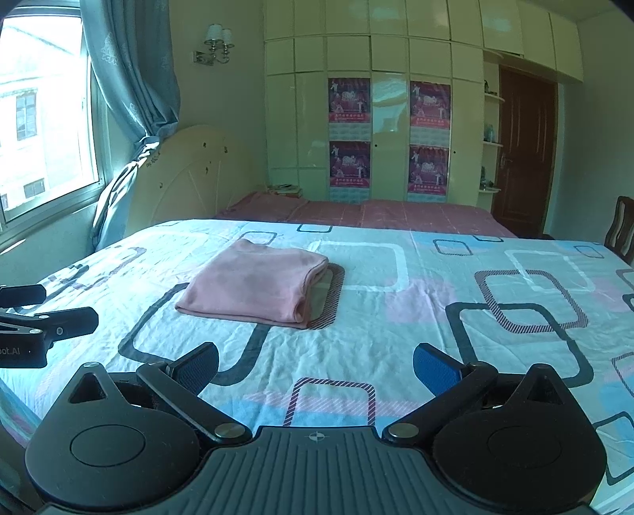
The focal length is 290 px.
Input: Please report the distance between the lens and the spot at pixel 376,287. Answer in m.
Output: 0.594 metres
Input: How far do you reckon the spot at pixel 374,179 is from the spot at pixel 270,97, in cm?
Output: 127.3 centimetres
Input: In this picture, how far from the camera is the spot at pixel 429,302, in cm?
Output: 53.8 centimetres
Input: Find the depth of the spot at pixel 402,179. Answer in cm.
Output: 259.7 centimetres
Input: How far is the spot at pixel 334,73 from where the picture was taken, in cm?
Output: 221.7 centimetres
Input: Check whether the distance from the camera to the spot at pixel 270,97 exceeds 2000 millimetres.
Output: yes
